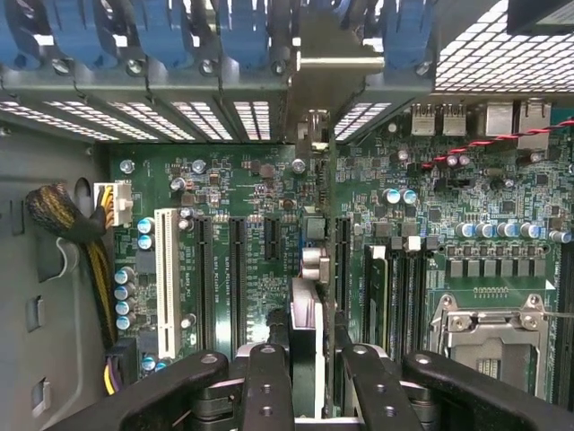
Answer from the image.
The distance from the gpu near (307, 310) to the motherboard near (252, 260) is 0.09 m.
Measured from the camera, pixel (117, 178) is 0.21 m away.
Behind the gpu near (307, 310), at a greater camera distance, sits the motherboard near (252, 260), by 0.08 m.
Looking through the camera, pixel (124, 409) is about 0.08 m away.
The actual distance between pixel (264, 91) and pixel (124, 409) is close to 0.09 m.
From the camera's viewpoint, the farther of pixel (514, 190) and pixel (213, 75) is pixel (514, 190).
Between pixel (264, 91) and pixel (239, 224), the greater distance from the camera belongs to pixel (239, 224).
Pixel (317, 49) appears at a camera distance of 0.09 m.
